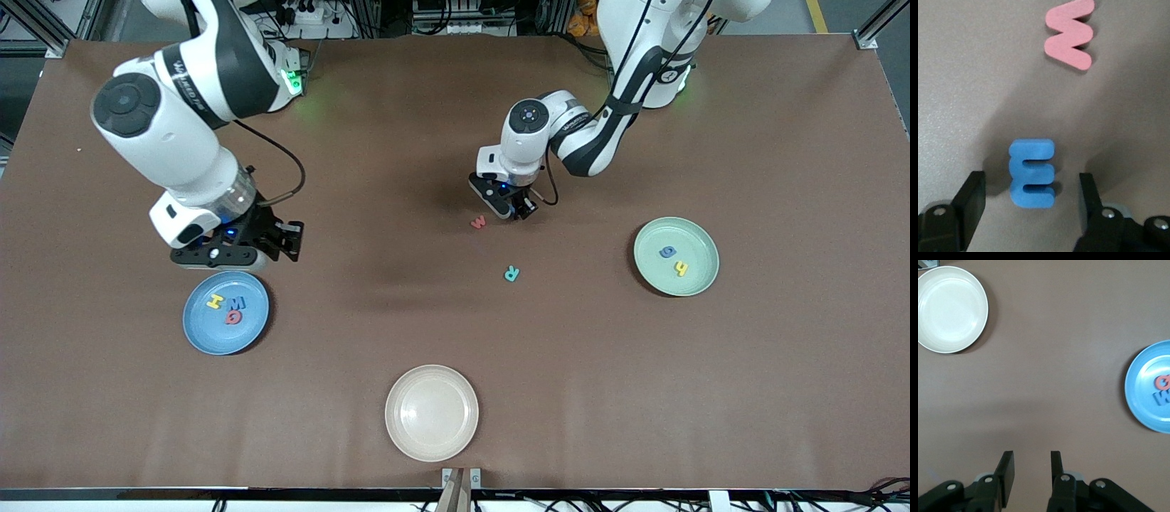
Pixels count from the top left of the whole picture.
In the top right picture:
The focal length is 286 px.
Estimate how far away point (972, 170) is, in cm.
16.0
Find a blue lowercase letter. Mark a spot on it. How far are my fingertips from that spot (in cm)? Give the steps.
Where the fingertips would meet: pixel (1030, 195), depth ~ 16.4 cm
Blue lowercase letter: pixel (1032, 172), depth ~ 15.2 cm
Forward = object depth - fingertip depth = 15.2 - 16.4 = -1.2 cm
Right of the fingertips ~ 0.2 cm
Down from the fingertips ~ -1.7 cm
Total distance = sqrt(forward**2 + right**2 + down**2) = sqrt((-1.2)**2 + 0.2**2 + (-1.7)**2) = 2.1 cm
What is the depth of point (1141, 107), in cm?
15.3
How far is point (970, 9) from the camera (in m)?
0.150
